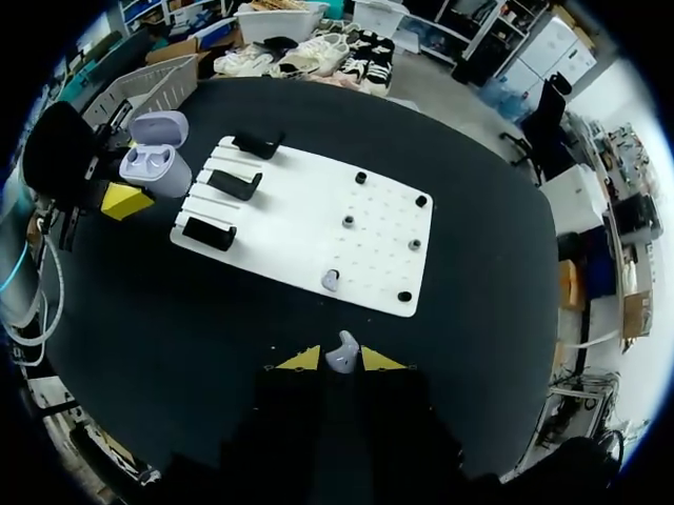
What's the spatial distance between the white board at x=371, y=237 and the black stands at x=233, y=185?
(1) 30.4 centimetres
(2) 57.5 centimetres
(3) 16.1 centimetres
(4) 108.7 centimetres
3
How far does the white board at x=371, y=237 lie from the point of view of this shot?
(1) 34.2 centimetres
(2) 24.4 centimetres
2
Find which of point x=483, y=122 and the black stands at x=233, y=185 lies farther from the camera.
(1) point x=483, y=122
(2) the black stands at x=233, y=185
1
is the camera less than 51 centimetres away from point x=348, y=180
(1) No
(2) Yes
2
